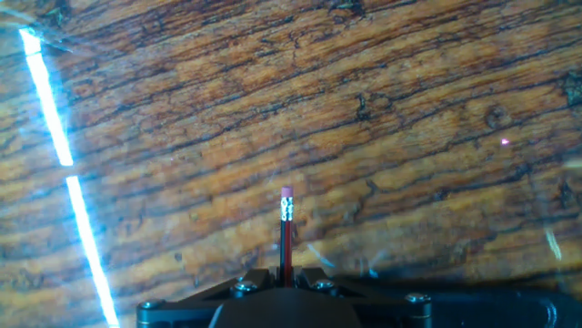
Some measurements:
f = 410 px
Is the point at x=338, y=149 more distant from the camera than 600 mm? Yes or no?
no
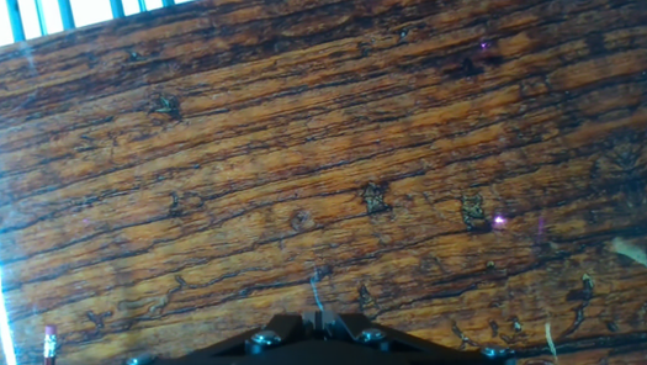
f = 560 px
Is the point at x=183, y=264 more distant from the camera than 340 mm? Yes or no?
yes
